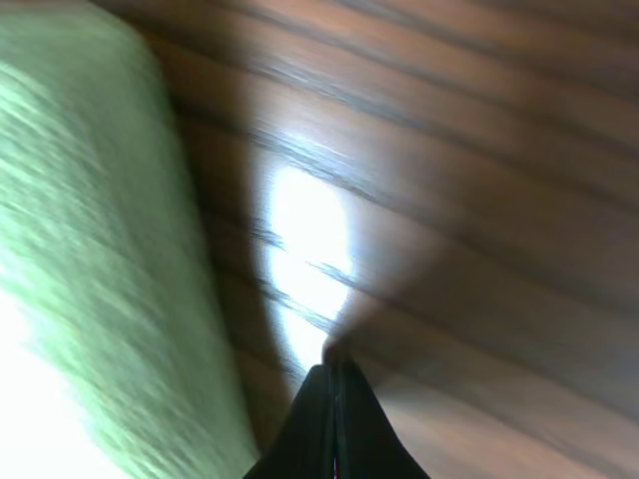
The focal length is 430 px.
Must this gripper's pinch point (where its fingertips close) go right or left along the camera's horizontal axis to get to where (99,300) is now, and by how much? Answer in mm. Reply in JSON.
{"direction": "left", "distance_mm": 44}

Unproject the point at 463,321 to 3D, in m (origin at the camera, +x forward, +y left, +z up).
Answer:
(0.084, -0.028, -0.016)

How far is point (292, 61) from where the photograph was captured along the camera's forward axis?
0.237ft

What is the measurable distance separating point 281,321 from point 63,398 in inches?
2.02

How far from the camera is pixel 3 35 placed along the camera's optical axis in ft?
0.227

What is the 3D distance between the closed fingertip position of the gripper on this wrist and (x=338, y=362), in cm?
0.8

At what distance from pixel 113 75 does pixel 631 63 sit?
8.0cm

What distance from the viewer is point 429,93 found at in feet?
0.225

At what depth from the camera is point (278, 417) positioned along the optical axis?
10.9cm

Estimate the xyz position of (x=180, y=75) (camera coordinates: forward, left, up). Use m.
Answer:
(0.079, 0.025, 0.030)

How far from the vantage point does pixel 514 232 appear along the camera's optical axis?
74 millimetres

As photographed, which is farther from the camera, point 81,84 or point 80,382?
point 80,382

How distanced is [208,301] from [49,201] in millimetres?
37

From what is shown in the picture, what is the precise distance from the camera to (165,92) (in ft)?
0.265

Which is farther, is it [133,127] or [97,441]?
[97,441]

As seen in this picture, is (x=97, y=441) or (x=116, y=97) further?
(x=97, y=441)

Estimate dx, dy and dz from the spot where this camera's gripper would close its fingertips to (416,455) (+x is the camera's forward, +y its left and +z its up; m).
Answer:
(0.007, -0.021, -0.017)

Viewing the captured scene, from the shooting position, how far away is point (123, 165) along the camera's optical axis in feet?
0.248

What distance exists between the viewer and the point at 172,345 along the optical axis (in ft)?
0.301

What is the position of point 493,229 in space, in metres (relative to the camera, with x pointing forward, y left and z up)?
(0.075, -0.030, 0.002)

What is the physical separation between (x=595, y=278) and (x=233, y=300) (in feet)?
0.235

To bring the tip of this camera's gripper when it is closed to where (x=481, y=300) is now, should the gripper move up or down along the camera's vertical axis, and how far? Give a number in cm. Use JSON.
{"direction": "up", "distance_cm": 2.3}

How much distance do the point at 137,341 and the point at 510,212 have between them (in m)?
0.076

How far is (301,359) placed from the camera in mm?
99

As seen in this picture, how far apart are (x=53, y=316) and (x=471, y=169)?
0.273ft
